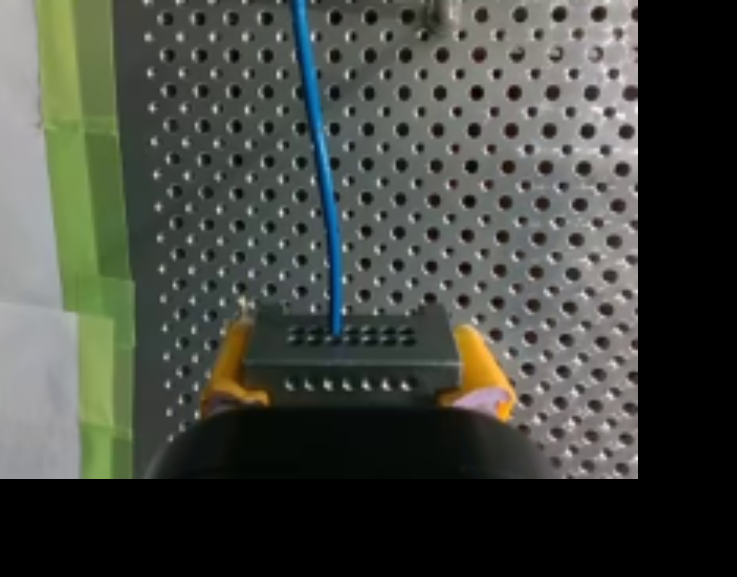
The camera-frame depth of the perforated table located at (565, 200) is 33 cm.
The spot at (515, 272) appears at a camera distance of 35 cm.
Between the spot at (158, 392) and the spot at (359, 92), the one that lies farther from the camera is the spot at (158, 392).
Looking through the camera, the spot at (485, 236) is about 35 cm away.
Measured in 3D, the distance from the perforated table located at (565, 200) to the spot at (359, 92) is 13 cm.
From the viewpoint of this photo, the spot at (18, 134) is 39 cm away.
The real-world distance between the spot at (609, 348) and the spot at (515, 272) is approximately 7 cm.
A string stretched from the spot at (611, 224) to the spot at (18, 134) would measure 36 cm.
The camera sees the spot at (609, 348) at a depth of 34 cm.
